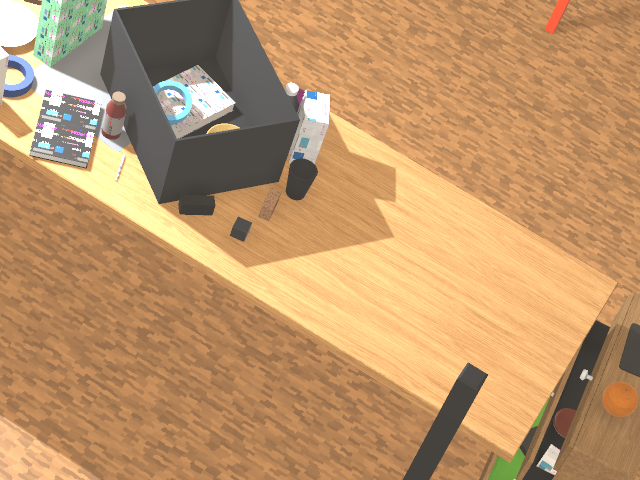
The book at pixel (x=65, y=129) or the surface at (x=295, y=75): which one is nearer the camera? The book at pixel (x=65, y=129) is the nearer one.
The block at pixel (x=240, y=229) or the surface at (x=189, y=386): which one is nearer the camera? The block at pixel (x=240, y=229) is the nearer one.
i need the depth for the bottle at pixel (x=114, y=116)
In meters, please. Roughly 4.05 meters.
